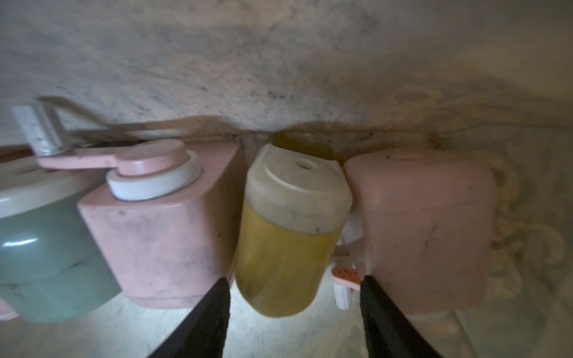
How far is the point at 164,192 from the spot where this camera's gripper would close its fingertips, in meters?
0.070

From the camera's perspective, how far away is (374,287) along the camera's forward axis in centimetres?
8.6

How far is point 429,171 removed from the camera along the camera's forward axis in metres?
0.087

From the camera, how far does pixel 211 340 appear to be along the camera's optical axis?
0.259 feet

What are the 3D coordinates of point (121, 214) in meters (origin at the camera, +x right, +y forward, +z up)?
(-0.068, 0.081, -0.014)

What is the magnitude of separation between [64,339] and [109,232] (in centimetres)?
17.3

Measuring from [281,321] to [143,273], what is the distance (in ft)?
0.374

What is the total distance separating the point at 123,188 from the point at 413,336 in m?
0.116

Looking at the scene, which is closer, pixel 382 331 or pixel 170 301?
pixel 382 331

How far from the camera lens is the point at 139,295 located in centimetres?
9.4

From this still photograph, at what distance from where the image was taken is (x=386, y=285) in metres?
0.092

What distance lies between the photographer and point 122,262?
8.9cm

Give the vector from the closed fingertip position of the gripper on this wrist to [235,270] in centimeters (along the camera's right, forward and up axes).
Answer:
(-2.7, 0.6, 0.6)

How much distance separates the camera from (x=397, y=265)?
90 millimetres

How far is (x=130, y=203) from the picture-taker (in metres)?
0.082

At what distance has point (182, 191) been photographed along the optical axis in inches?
3.38

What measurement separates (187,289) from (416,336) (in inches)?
3.66

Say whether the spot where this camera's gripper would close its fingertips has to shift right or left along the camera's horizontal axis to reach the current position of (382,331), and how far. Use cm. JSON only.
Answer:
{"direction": "right", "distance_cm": 3.4}

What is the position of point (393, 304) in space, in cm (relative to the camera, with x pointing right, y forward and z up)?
(4.0, 7.7, -4.6)

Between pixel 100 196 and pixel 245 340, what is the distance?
145 mm

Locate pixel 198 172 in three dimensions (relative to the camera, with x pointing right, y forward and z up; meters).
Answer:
(-0.041, 0.092, 0.002)
